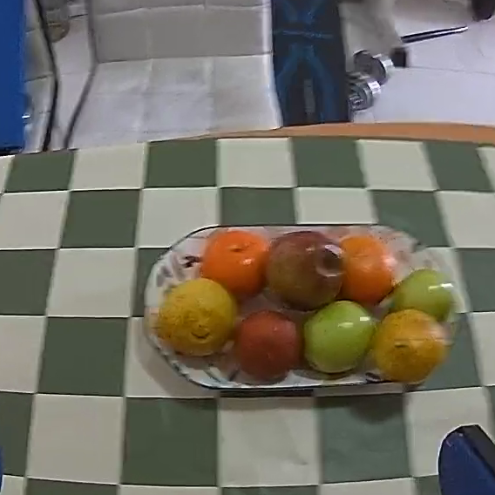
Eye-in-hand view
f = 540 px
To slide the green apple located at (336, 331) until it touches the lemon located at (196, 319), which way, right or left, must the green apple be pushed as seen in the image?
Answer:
Left
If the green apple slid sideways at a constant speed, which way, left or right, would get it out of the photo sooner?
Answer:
Right
